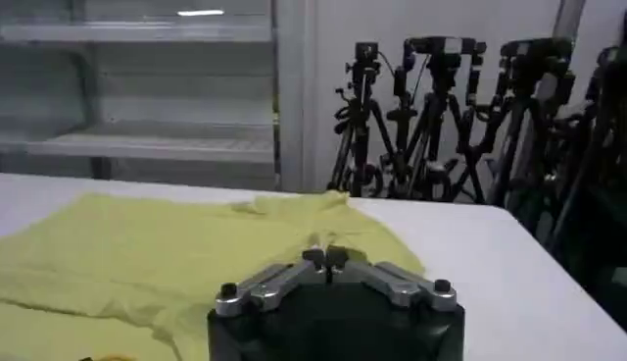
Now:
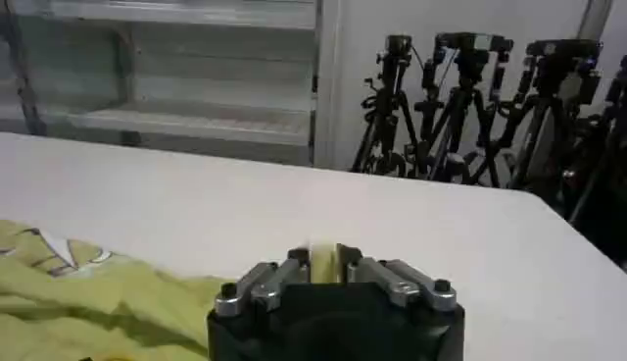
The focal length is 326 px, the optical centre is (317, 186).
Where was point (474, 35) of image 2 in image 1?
[444, 39]
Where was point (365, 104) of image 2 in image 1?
[339, 115]
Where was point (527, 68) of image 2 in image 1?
[502, 70]
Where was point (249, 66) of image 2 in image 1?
[217, 82]
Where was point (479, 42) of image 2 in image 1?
[449, 46]
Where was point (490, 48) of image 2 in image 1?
[461, 51]
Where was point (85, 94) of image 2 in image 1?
[44, 120]
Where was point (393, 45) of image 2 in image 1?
[360, 53]
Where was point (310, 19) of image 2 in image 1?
[266, 31]
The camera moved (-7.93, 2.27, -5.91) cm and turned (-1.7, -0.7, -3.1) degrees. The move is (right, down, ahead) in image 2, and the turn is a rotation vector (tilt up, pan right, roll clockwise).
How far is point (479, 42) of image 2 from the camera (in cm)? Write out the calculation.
Match in image 1: (449, 46)
Lens distortion: small
Corrected for the turn = (449, 46) rotated by (1.7, 0.7, 3.1) degrees = (463, 41)
Parallax in x = 463 - 479 = -16 px
Pixels from centre = 463 - 317 = 146 px
Depth = (focal length * move right - pixels from centre * move ahead) / parallax = (326 * (-7.93) - 146 * (-5.91)) / (-16) = (-2585.18 - (-862.86)) / (-16) = -1722.32 / (-16) = 107.6 cm
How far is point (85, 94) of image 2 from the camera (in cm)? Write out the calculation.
Match in image 1: (44, 120)
Lens distortion: small
Corrected for the turn = (44, 120) rotated by (1.7, 0.7, 3.1) degrees = (53, 96)
Parallax in x = 53 - 85 = -32 px
Pixels from centre = 53 - 317 = -264 px
Depth = (focal length * move right - pixels from centre * move ahead) / parallax = (326 * (-7.93) - (-264) * (-5.91)) / (-32) = (-2585.18 - 1560.24) / (-32) = -4145.42 / (-32) = 129.5 cm
